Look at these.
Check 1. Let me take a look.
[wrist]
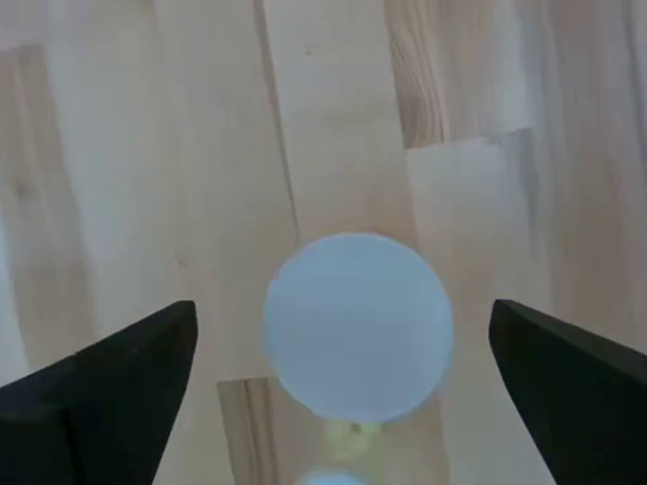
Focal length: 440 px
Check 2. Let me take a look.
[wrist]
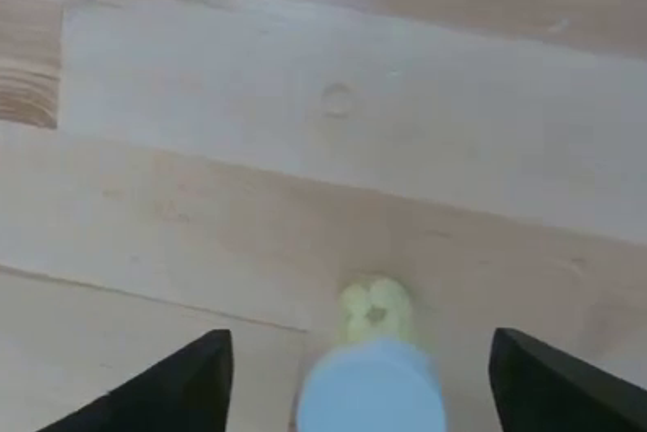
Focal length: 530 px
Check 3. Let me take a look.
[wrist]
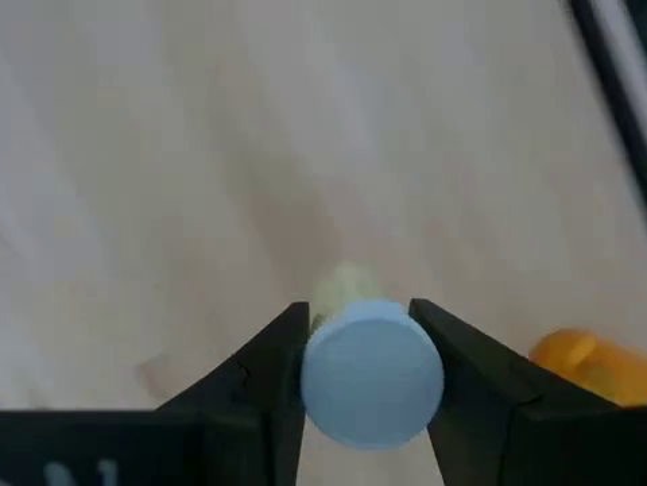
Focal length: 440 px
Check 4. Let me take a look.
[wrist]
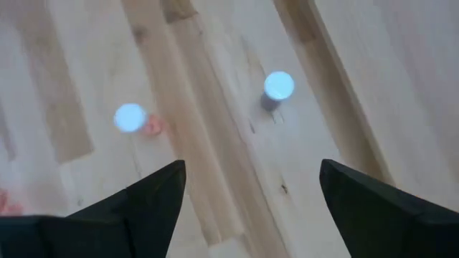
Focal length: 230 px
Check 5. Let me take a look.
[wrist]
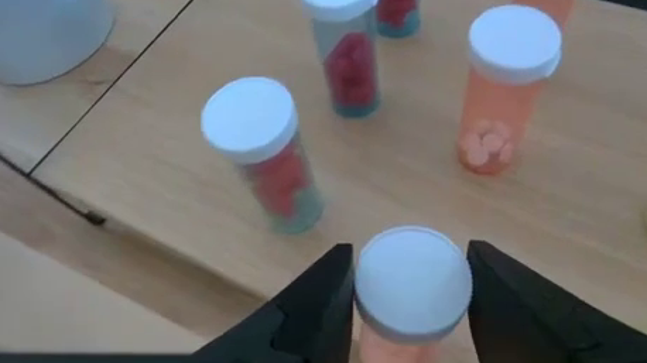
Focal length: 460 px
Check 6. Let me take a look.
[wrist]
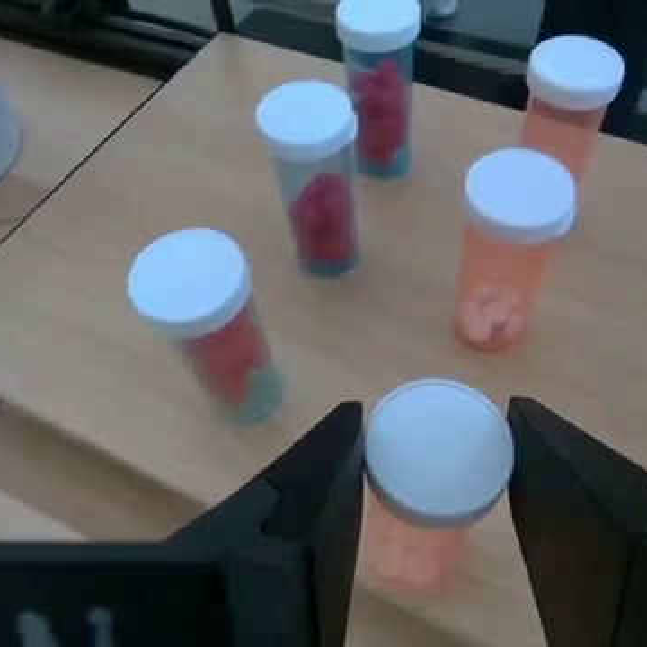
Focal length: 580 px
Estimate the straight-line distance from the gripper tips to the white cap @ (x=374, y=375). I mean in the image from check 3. 3.1 centimeters
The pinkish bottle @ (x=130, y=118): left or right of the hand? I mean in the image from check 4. left
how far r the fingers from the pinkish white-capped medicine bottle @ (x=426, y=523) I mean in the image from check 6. 2.1 centimeters
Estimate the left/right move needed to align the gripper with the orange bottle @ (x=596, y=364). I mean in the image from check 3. 9.8 centimeters right
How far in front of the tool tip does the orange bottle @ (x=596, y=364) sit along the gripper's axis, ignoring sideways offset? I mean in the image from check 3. 4.6 centimeters
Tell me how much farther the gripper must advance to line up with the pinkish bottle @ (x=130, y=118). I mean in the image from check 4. 10.6 centimeters
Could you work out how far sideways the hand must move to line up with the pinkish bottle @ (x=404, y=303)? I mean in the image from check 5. 0.3 centimeters left
